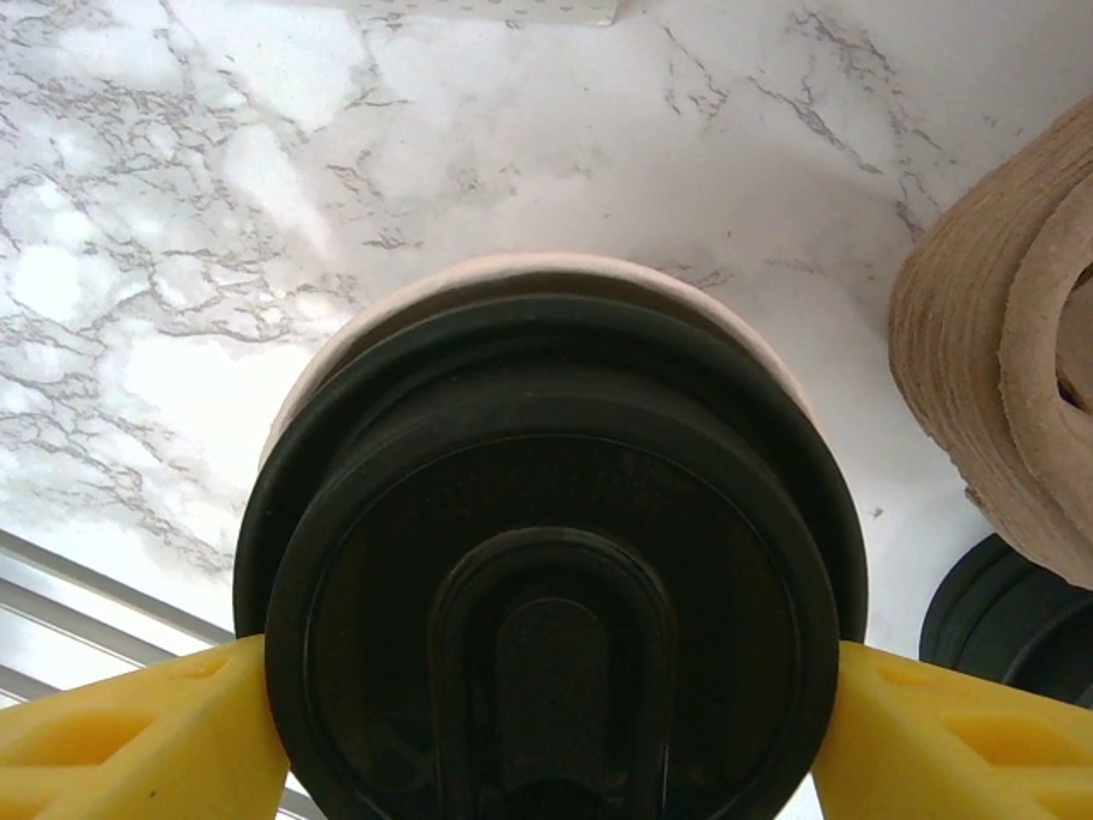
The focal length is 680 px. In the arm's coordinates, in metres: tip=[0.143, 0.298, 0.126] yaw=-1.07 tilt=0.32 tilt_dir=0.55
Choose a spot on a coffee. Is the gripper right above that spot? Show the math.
Coffee: pixel (550, 564)
Going straight down, the gripper lands at: (549, 671)
Gap right in the image ≈ 0.001 m
Gap up in the image ≈ 0.020 m
Image right, in the arm's axes = (cos(yaw), sin(yaw)) = (cos(-1.07), sin(-1.07)) = (0.480, -0.877)
Image up, in the arm's axes = (-sin(yaw), cos(yaw)) = (0.877, 0.480)
Move = gap right × image right + gap up × image up = 0.001 × (0.480, -0.877) + 0.020 × (0.877, 0.480) = (0.018, 0.009) m
New position = tip + move = (0.143, 0.298) + (0.018, 0.009) = (0.161, 0.307) m
Distance to move = √(0.018² + 0.009²) = 0.02012 m
Lined up (within 0.02 m)? 0.02012 ≥ 0.02, so no
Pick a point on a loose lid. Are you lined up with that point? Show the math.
Loose lid: pixel (1011, 619)
Going straight down, the gripper lands at: (549, 671)
Gap right in the image ≈ 0.129 m
Gap up in the image ≈ -0.034 m, after correcting for the viewing angle (in raw pixels, the point is above the landing spot)
Image right, in the arm's axes = (cos(yaw), sin(yaw)) = (cos(-1.07), sin(-1.07)) = (0.480, -0.877)
Image up, in the arm's axes = (-sin(yaw), cos(yaw)) = (0.877, 0.480)
Move = gap right × image right + gap up × image up = 0.129 × (0.480, -0.877) + (-0.034) × (0.877, 0.480) = (0.032, -0.129) m
New position = tip + move = (0.143, 0.298) + (0.032, -0.129) = (0.175, 0.169) m
Distance to move = √(0.032² + (-0.129)²) = 0.133 m
Lined up (within 0.02 m)? 0.133 ≥ 0.02, so no
